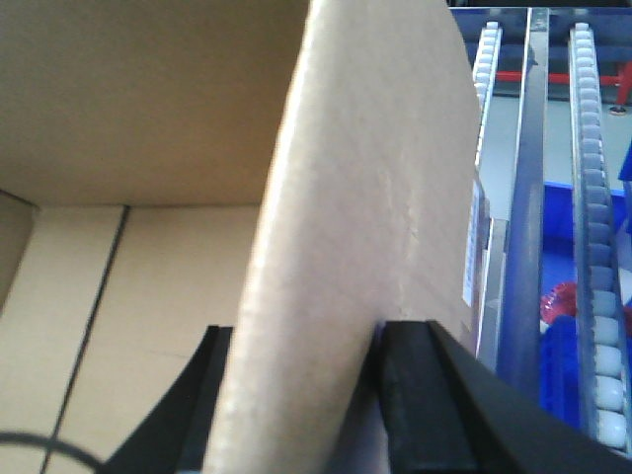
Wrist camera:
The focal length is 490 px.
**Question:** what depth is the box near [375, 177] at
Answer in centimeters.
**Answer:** That's 11.1 centimeters.

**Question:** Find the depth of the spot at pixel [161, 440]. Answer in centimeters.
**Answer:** Roughly 7.3 centimeters from the viewpoint.

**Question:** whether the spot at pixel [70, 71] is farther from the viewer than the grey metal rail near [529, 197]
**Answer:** No

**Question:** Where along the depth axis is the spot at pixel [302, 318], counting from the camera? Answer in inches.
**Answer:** Somewhere near 3.1 inches.

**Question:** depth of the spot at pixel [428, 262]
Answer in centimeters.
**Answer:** The depth is 15.6 centimeters.

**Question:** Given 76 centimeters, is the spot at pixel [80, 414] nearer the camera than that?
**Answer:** Yes

